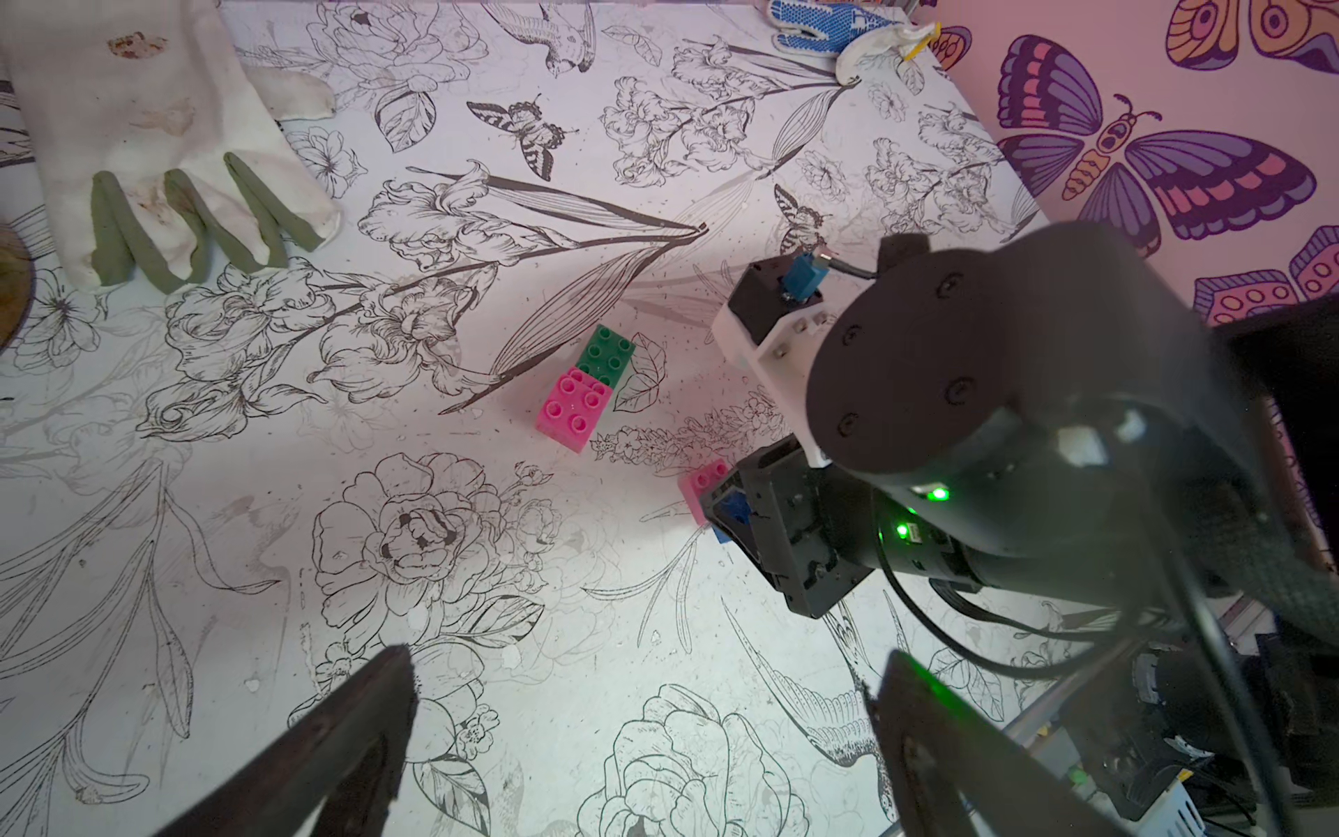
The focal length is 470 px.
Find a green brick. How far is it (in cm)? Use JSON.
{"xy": [607, 356], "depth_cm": 32.9}
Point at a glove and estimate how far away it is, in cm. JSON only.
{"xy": [169, 167], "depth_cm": 30.7}
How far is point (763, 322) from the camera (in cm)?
22.6
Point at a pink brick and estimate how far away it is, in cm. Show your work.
Position in the image: (574, 405)
Edges: (549, 395), (597, 422)
Span in pixels = √((597 − 549)² + (422 − 395)²) = 55 px
Actual span ≈ 3.0 cm
Distance from the camera = focal length × actual span ÷ span in pixels = 470 × 3.0 ÷ 55 = 25.6 cm
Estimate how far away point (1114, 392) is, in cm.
8.4
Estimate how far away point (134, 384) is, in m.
0.271
